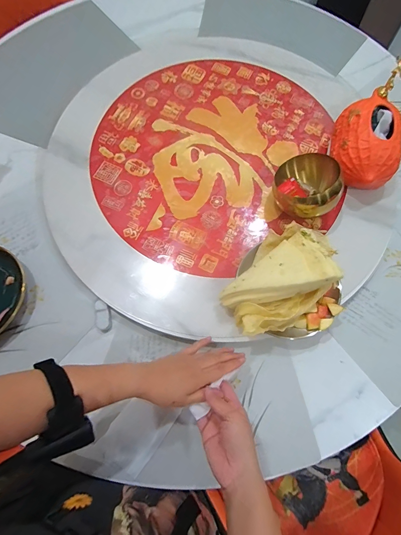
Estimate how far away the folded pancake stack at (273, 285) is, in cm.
50.8
